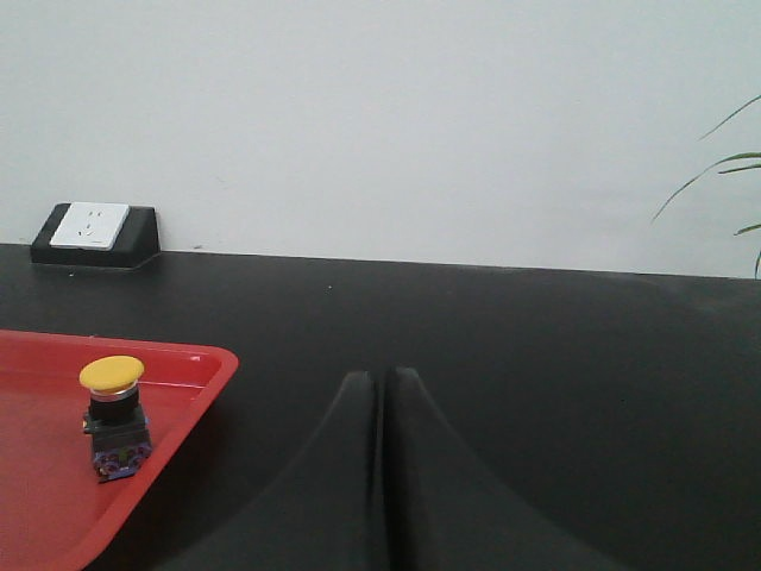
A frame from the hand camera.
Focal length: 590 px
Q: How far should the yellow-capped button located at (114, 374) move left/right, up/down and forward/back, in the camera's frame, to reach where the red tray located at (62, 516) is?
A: 0.9 inches left / 3.3 inches down / 0.8 inches back.
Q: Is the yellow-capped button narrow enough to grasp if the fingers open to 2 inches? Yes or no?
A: Yes.
